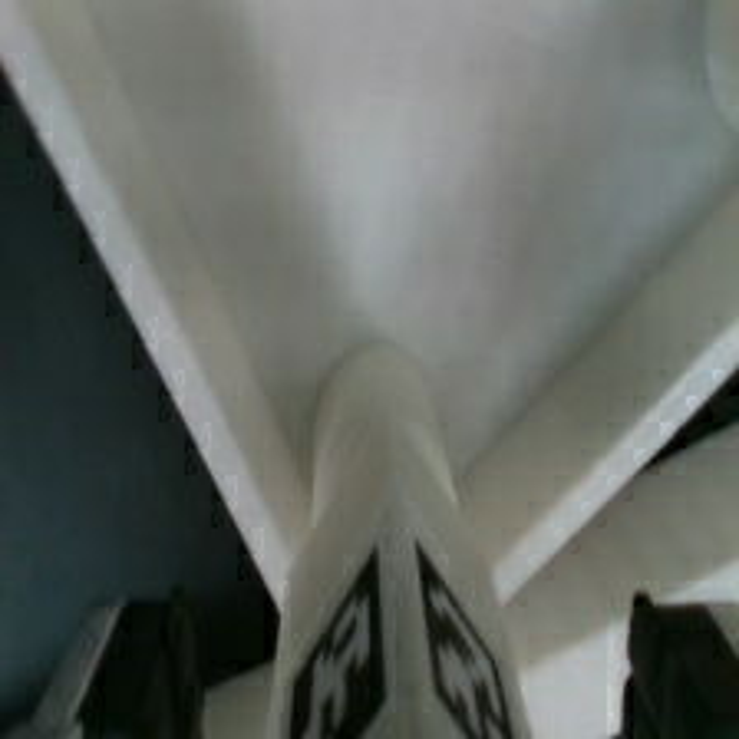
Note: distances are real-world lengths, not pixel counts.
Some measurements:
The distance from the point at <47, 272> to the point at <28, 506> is 3.7 cm.
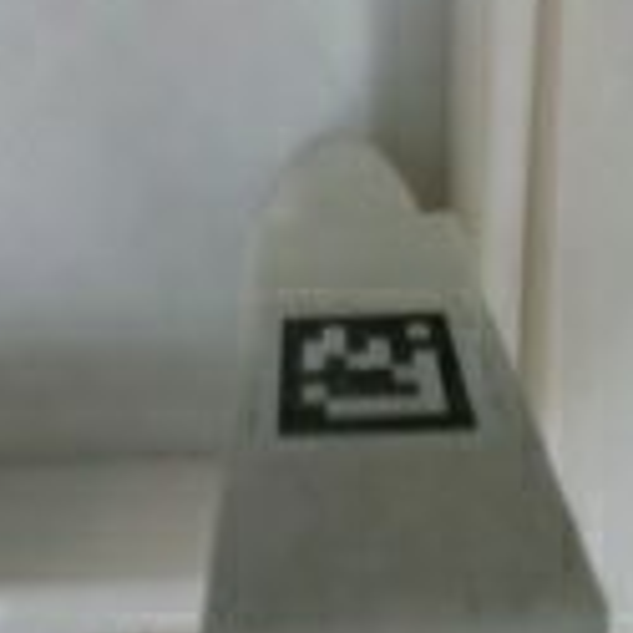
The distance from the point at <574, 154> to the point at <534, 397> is 2.3 cm.
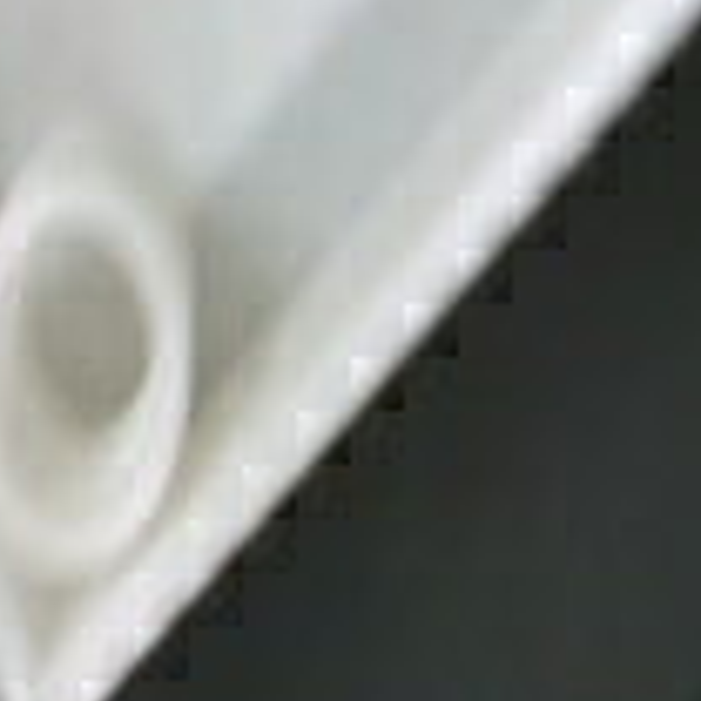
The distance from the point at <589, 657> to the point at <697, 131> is 5.4 cm.
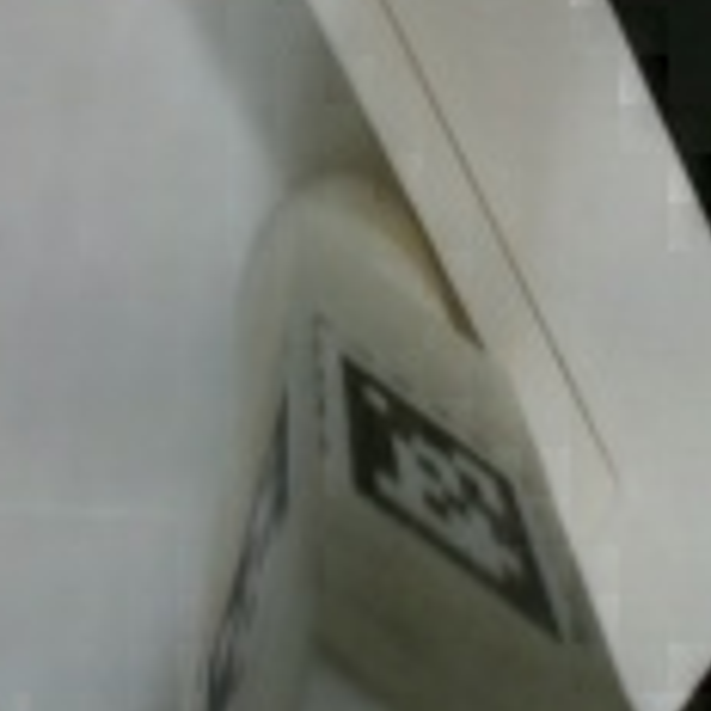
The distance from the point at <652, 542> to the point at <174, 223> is 7.5 cm.
